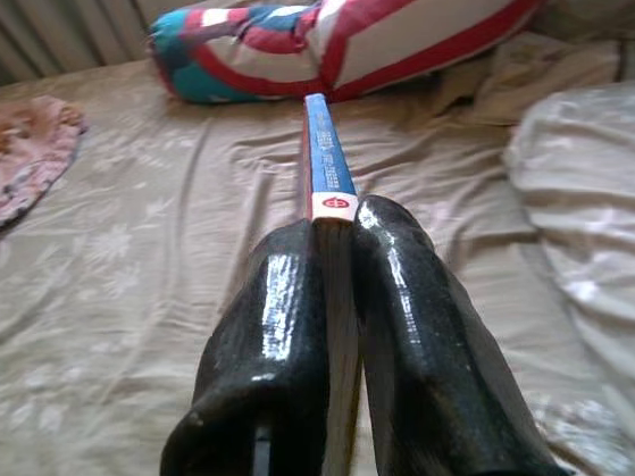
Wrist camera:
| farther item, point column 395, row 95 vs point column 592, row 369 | point column 395, row 95 |
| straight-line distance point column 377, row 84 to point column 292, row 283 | 35.7 inches |
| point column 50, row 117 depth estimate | 43.2 inches |
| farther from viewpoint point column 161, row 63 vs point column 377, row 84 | point column 161, row 63 |
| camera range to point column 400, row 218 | 3.3 inches |
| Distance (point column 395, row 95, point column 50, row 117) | 32.6 inches |
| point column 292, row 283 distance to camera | 2.6 inches |
